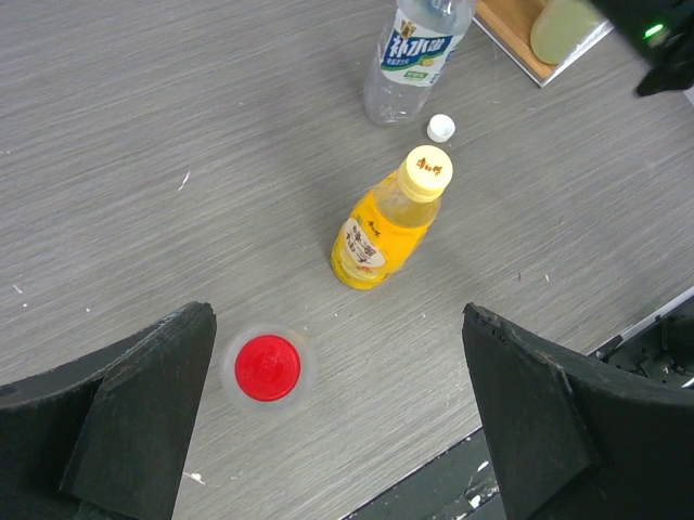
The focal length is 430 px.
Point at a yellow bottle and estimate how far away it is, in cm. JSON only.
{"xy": [386, 226], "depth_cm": 29.8}
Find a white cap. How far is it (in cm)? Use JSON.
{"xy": [441, 127], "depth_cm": 50.6}
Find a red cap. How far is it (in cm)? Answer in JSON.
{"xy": [268, 362], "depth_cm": 36.9}
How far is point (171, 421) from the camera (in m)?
0.11
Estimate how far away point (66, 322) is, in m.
0.40
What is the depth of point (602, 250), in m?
0.52
